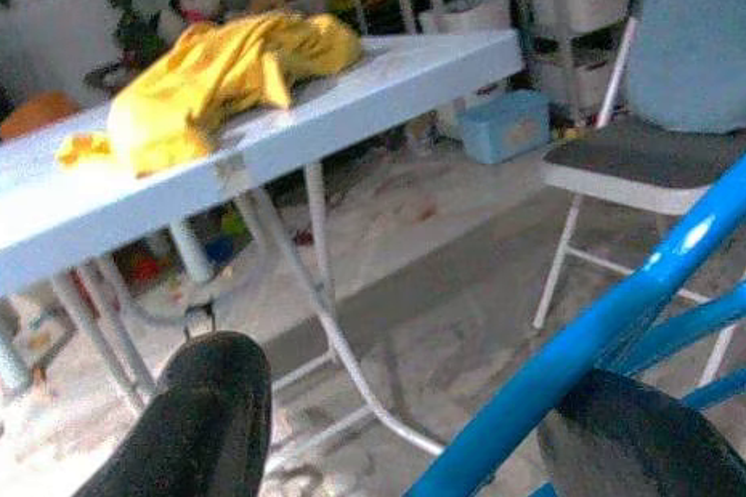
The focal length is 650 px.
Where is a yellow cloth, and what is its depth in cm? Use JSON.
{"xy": [227, 69], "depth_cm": 70.4}
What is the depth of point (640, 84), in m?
1.221
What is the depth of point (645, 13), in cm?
119.9
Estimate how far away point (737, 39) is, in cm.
105.1
